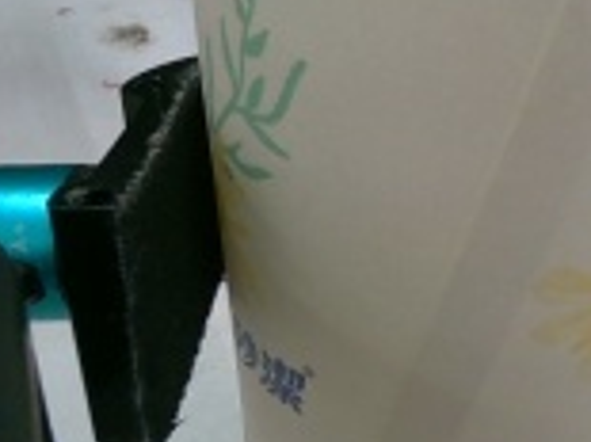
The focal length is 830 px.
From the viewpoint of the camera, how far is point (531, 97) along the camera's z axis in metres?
0.06

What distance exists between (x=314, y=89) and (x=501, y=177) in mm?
16

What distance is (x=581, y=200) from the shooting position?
0.07m

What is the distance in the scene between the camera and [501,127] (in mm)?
61

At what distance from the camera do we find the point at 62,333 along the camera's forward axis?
267 millimetres

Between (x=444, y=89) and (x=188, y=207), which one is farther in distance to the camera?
(x=188, y=207)

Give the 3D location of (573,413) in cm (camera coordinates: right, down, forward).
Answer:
(2.6, 1.8, 7.5)

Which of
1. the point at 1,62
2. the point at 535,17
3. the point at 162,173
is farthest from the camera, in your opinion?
the point at 1,62

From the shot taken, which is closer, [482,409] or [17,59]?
[482,409]

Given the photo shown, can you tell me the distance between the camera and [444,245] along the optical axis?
67 millimetres

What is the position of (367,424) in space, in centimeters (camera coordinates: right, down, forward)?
(0.7, 1.9, 8.0)

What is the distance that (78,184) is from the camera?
0.07 m

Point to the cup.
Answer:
(501, 120)

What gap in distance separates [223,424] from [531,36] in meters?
0.20

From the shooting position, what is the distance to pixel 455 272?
0.224 ft

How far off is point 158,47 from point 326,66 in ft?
1.24

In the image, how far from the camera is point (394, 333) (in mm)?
73
